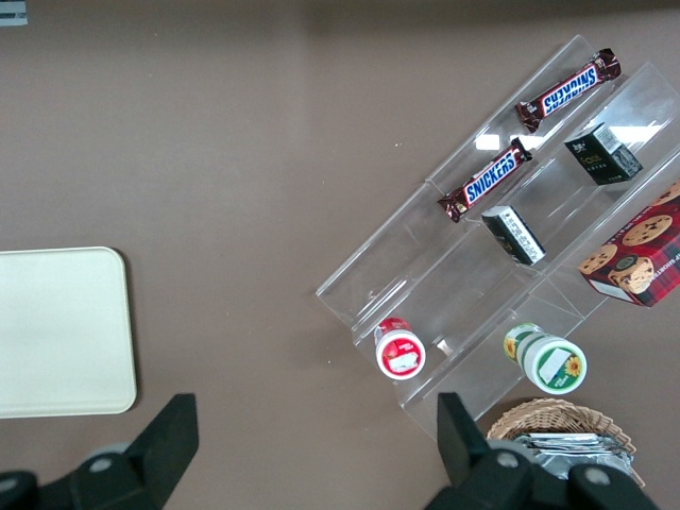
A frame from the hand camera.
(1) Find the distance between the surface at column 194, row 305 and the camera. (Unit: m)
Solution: 0.629
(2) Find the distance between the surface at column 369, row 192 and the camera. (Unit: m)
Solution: 0.613
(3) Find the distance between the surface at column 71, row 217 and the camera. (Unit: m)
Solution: 0.616
